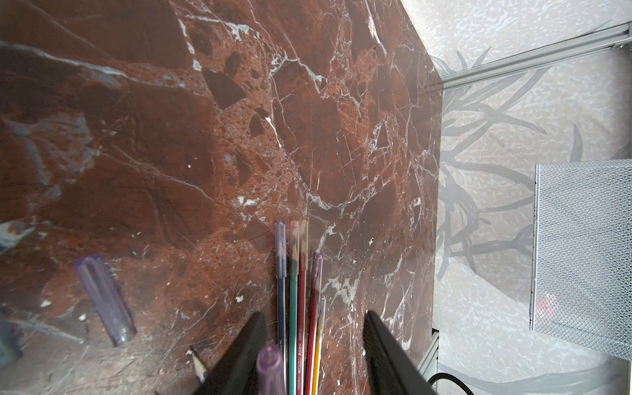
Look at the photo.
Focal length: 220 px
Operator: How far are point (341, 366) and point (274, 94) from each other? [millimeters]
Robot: 311 mm
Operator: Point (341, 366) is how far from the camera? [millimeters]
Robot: 285 mm
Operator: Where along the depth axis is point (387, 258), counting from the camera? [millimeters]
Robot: 385 mm
